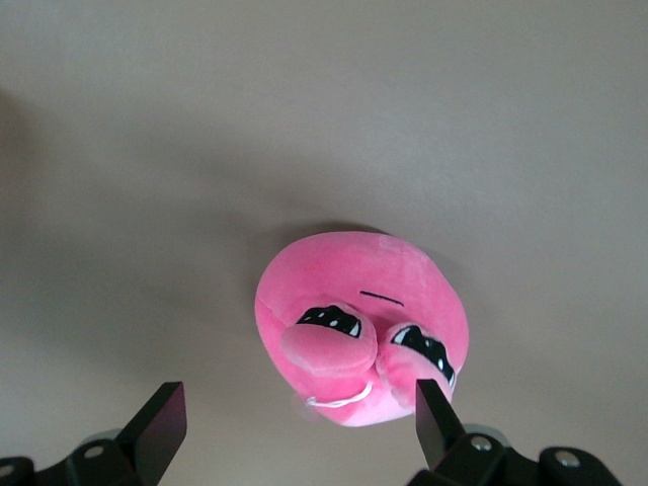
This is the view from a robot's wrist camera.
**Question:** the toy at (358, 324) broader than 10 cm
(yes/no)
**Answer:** yes

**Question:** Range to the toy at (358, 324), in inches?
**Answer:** 9.7

